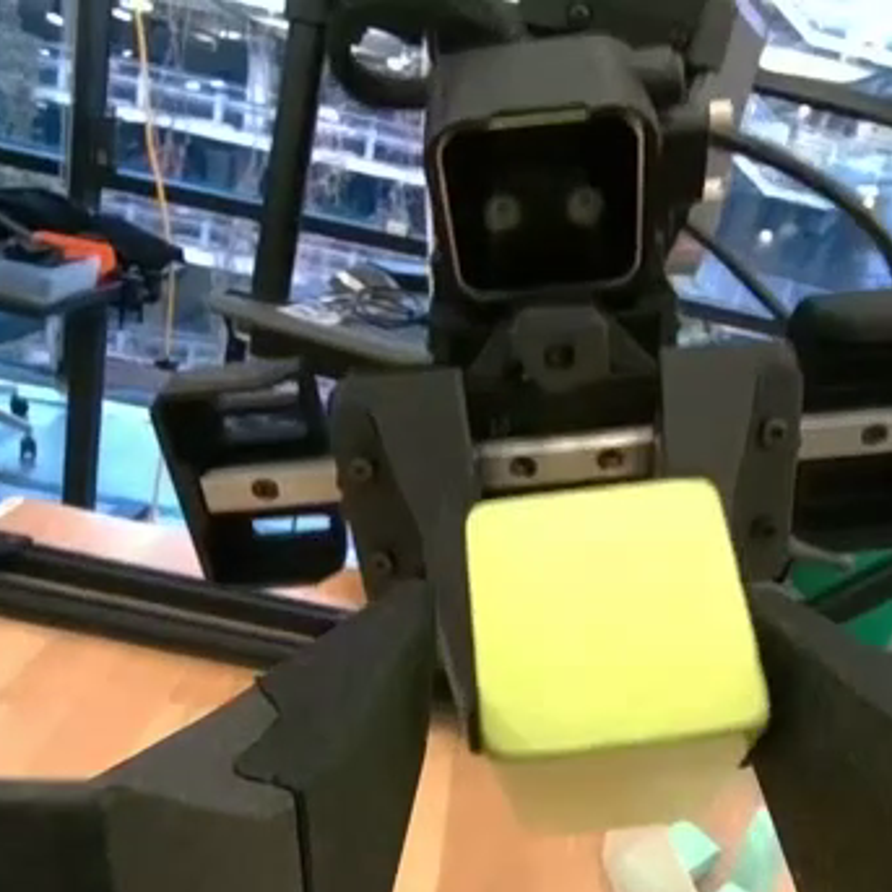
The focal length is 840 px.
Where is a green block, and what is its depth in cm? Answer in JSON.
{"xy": [758, 867], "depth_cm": 46.4}
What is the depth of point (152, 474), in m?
2.616
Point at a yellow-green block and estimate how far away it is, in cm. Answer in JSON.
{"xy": [615, 641], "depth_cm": 9.5}
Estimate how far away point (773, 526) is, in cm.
19.0
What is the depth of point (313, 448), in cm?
20.6
